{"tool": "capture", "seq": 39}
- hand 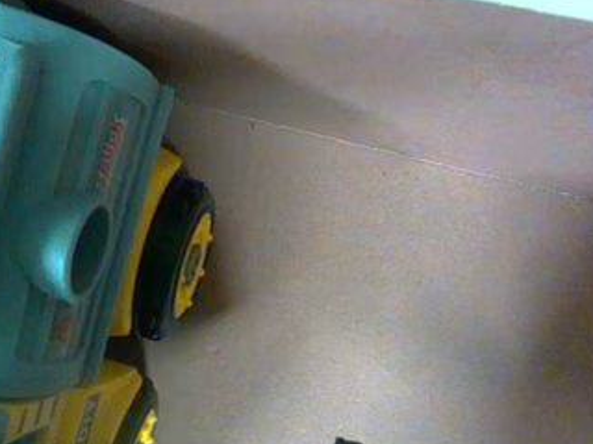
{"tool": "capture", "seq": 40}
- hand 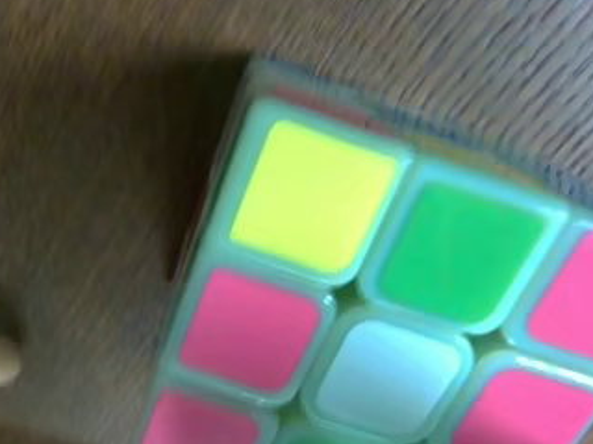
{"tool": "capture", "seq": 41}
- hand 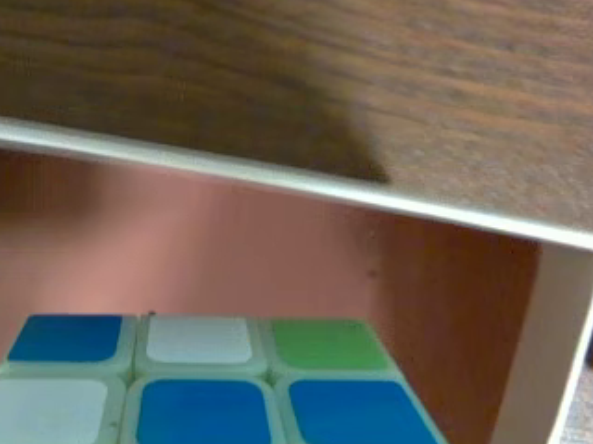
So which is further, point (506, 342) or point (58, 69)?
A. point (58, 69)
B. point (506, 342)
B
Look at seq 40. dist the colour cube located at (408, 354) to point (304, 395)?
1.5 centimetres
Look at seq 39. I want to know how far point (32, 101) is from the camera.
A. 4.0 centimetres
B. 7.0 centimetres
B
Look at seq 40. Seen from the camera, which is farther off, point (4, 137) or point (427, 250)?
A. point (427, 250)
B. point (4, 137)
B
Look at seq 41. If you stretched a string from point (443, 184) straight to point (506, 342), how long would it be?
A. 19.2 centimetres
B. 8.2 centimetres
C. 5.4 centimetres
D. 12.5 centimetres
C
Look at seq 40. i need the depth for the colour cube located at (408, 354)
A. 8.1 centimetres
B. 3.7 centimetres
A
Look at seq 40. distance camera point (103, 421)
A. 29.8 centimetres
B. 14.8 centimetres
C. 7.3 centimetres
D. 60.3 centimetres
B
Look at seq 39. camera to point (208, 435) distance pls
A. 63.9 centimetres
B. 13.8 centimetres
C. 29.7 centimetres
B
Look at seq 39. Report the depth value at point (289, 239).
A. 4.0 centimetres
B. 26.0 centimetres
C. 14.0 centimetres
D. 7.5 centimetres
C
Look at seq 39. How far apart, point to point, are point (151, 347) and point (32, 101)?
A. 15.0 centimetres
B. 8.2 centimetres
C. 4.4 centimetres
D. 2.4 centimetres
B
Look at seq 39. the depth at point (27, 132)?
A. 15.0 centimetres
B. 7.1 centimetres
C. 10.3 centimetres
B
